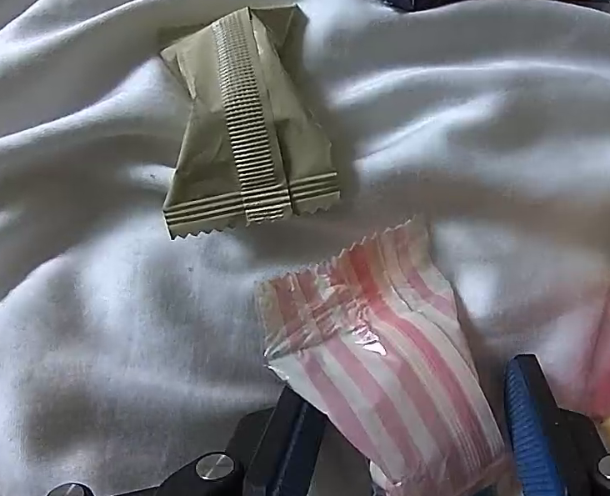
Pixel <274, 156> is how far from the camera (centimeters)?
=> 10.7 cm
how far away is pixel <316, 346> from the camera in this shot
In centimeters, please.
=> 10.2 cm
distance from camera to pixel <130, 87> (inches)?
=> 4.8 in
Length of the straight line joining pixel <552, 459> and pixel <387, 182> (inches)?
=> 2.7 in
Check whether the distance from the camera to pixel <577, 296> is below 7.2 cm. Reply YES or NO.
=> NO
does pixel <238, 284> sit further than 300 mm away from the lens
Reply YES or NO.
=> NO
